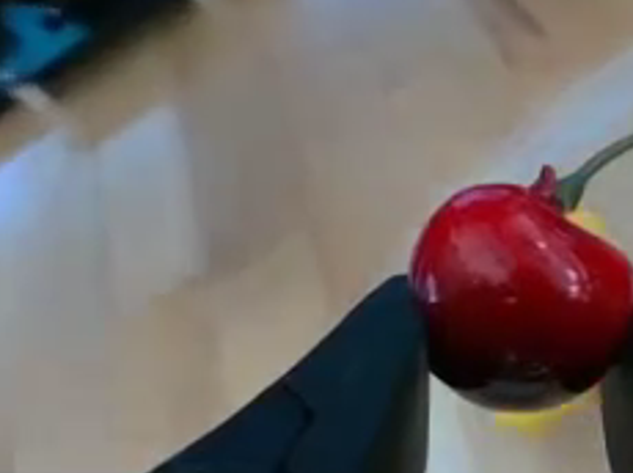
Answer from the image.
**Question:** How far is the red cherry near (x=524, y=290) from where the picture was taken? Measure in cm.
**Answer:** I'd estimate 8.9 cm.

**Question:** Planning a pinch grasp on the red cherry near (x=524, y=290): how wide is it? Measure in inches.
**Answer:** About 1.0 in across.

